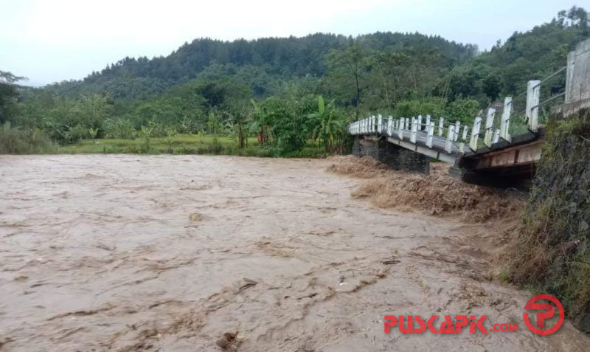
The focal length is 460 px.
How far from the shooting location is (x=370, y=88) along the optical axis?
35.4 m

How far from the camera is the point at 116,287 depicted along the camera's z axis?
584cm

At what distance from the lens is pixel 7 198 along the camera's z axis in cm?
1159

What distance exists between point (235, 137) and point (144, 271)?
2283cm

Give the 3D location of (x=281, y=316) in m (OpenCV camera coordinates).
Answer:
(-0.15, 1.56, 5.15)

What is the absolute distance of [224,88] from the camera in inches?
1996

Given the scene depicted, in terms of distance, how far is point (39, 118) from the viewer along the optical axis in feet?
110

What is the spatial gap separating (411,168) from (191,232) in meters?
11.9

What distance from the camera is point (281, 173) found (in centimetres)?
1938

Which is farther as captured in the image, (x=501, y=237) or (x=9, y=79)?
(x=9, y=79)

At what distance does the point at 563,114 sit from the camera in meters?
6.19

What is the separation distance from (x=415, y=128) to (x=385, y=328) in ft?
32.7

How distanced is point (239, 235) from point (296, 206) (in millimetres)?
3339

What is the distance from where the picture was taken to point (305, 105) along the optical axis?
27.6 m

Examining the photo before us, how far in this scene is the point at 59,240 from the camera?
26.0 ft

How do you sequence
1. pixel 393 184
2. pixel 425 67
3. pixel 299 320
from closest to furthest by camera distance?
pixel 299 320 < pixel 393 184 < pixel 425 67

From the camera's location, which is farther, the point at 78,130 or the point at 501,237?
the point at 78,130

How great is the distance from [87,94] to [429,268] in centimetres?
5951

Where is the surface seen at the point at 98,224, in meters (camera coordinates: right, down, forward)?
(-3.87, 0.96, 9.09)

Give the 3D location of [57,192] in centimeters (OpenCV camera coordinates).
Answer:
(-645, 46, 1256)

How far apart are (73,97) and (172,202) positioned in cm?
5399

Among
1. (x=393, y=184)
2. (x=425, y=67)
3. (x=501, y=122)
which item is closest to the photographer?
(x=501, y=122)

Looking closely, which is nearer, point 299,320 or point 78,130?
point 299,320
